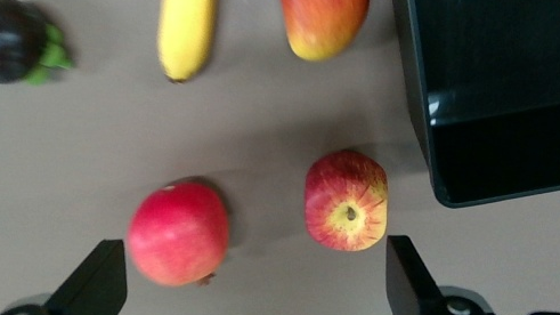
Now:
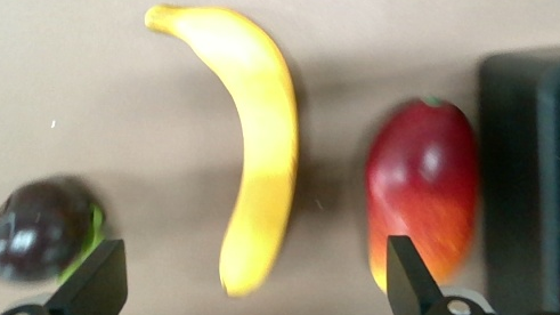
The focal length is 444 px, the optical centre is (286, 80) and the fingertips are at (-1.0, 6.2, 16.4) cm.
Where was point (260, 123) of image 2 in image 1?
out of view
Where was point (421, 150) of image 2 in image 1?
out of view
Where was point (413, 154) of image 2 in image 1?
out of view
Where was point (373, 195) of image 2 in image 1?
out of view
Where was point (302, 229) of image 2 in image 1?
[233, 24]
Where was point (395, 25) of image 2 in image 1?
out of view
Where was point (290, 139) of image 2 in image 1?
out of view
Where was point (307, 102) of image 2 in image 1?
out of view
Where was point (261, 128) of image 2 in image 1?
out of view
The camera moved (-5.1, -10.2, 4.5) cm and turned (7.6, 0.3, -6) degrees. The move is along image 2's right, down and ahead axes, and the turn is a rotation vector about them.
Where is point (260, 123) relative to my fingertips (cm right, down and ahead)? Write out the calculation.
Match in image 1: out of view, so can't triangulate
Depth ≈ 25.4 cm
Right of the camera = (x - centre x) · depth / focal length = (260 - 286) · 25.4 / 444 = -1.5 cm
Down from the camera = (y - centre y) · depth / focal length = (123 - 80) · 25.4 / 444 = 2.5 cm
From the fingertips = (right, down, depth) - fingertips = (-1.5, 2.5, 25.4) - (-1.0, 6.2, 16.4) = (-0.5, -3.7, 9.0) cm
If I closed now, would that point be between the fingertips? no
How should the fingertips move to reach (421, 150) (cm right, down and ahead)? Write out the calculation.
Match in image 1: out of view, so can't triangulate
Depth ≈ 23.7 cm
Right of the camera = (x - centre x) · depth / focal length = (421 - 286) · 23.7 / 444 = 7.2 cm
Down from the camera = (y - centre y) · depth / focal length = (150 - 80) · 23.7 / 444 = 3.7 cm
From the fingertips = (right, down, depth) - fingertips = (7.2, 3.7, 23.7) - (-1.0, 6.2, 16.4) = (8.2, -2.5, 7.3) cm
If I closed now, would that point be between the fingertips? no
